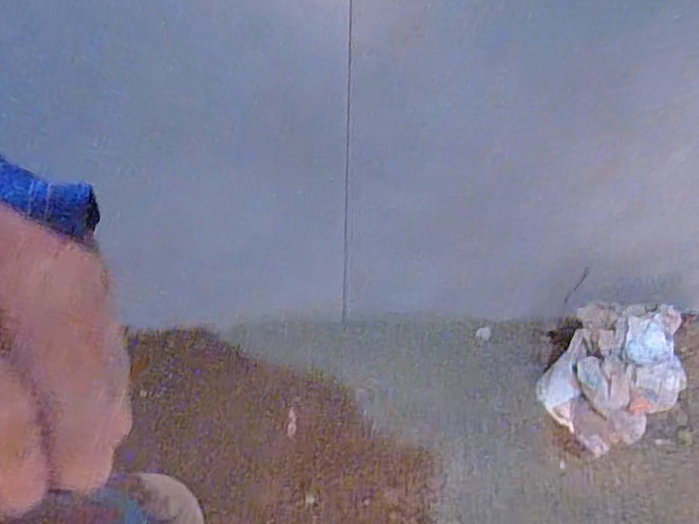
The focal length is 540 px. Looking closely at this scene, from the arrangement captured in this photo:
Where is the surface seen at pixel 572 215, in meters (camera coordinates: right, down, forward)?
(0.242, -0.051, 0.590)

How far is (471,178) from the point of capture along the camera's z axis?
542 millimetres

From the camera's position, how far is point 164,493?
0.557 meters

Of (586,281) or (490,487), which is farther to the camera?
(586,281)

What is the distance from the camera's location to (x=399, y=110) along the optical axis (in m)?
0.440

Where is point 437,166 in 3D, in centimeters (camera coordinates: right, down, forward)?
(8.4, -9.2, 52.2)

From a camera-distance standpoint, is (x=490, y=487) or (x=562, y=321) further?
(x=562, y=321)

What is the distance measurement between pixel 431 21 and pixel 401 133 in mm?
156

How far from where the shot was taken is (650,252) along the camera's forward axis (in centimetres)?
64.0

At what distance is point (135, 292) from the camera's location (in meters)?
0.627

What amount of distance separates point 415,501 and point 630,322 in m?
0.286

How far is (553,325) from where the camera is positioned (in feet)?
2.361

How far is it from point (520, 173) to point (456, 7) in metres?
0.265

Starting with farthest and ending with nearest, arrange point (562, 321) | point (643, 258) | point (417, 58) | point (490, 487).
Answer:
point (562, 321) → point (643, 258) → point (490, 487) → point (417, 58)

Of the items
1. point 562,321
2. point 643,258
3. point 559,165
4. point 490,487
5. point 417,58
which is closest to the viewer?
point 417,58

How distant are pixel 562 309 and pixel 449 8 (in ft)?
1.647

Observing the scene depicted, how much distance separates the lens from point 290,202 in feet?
1.856

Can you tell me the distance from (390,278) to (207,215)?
24.3 cm

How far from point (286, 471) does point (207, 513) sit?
8.8 cm

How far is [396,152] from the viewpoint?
50.1cm

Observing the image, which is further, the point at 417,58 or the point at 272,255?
the point at 272,255

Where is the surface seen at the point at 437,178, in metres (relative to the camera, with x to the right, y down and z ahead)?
(0.087, -0.083, 0.540)

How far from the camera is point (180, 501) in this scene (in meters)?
0.556
